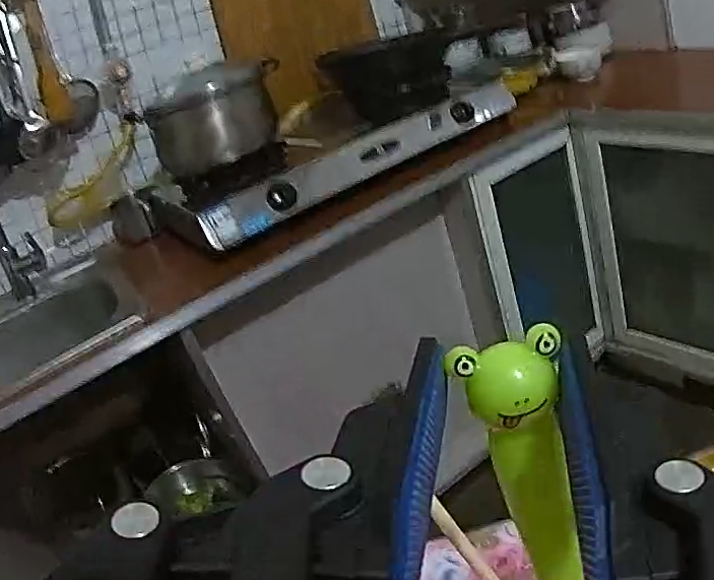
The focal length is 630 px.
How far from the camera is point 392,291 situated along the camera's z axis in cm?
120.2

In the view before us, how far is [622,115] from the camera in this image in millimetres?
1146

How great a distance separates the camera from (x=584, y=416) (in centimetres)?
9.4

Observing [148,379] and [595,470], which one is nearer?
[595,470]

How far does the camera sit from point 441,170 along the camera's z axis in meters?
1.12

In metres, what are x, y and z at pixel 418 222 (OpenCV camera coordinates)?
(0.118, -0.128, 1.195)

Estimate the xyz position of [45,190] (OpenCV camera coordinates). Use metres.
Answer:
(-0.698, -0.189, 1.253)

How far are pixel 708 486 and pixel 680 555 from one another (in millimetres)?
11

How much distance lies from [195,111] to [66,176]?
0.44 m

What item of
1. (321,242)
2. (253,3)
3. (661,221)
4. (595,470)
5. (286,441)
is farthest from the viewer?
(253,3)

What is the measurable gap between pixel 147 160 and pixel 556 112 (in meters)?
0.93

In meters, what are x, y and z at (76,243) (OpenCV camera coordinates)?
(-0.640, -0.084, 1.321)

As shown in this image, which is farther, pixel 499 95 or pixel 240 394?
pixel 499 95

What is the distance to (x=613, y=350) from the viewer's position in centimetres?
151.2

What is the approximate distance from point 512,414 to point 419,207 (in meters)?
1.10

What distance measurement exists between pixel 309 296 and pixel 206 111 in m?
0.37

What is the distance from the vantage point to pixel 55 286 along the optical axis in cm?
119.5

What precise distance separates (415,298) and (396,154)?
286mm

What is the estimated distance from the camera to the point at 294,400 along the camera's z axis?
1130 millimetres

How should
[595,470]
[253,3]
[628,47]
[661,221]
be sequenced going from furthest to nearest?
[628,47] > [253,3] > [661,221] > [595,470]

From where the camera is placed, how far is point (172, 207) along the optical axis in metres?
1.13

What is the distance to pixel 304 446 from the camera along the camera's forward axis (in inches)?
45.79

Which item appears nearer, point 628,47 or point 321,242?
point 321,242
